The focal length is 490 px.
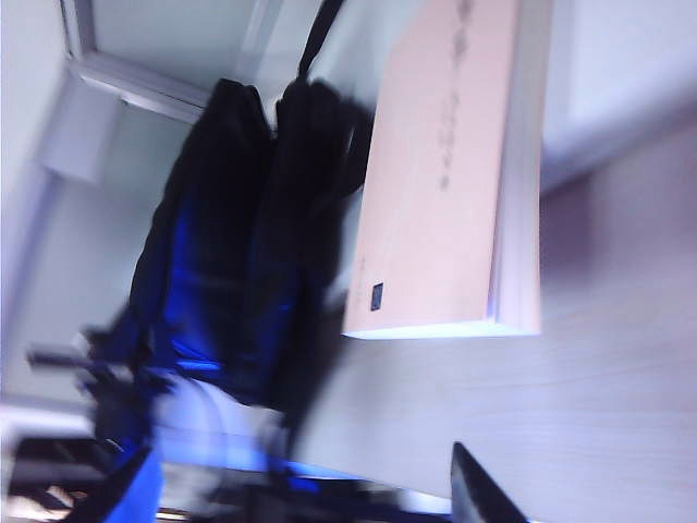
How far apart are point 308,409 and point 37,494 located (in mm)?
288

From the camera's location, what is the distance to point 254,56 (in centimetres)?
81.3

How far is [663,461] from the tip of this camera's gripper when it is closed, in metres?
0.15

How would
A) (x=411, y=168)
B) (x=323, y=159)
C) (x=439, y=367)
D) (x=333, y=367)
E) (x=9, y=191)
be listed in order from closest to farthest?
(x=411, y=168)
(x=439, y=367)
(x=323, y=159)
(x=333, y=367)
(x=9, y=191)

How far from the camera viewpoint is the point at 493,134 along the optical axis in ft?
0.66

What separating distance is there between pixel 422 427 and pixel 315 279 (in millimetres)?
156

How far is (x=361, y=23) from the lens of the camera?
0.53 m

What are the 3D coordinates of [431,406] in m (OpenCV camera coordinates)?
(0.054, 0.102, 0.344)

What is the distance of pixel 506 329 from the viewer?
189 mm

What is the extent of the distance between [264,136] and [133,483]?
446mm

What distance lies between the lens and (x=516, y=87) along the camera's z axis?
0.21 meters

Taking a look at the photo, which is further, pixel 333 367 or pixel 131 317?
pixel 333 367

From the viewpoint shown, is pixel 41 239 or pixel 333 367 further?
pixel 41 239

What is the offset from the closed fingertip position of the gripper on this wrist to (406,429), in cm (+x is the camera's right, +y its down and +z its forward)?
(4.8, 9.0, 27.5)

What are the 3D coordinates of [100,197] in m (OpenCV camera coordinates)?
(-0.448, -0.109, 0.878)

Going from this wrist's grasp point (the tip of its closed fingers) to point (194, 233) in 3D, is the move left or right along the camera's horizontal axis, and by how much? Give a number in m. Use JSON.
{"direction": "left", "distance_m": 0.141}

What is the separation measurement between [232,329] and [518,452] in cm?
31.3

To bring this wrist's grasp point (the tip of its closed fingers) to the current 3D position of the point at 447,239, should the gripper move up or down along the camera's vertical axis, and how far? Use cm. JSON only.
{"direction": "up", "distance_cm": 4.6}

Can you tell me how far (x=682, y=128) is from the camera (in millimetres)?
204

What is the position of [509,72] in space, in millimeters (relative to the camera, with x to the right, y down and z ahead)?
(64, -78, 207)

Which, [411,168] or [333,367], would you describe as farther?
[333,367]

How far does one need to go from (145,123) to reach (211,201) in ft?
1.85

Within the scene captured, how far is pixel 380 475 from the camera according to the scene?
1.303 ft

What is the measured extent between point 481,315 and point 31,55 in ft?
3.19

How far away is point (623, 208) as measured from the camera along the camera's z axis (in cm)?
22.3

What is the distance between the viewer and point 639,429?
0.19 m

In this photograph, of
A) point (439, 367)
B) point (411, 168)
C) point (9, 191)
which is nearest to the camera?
point (411, 168)
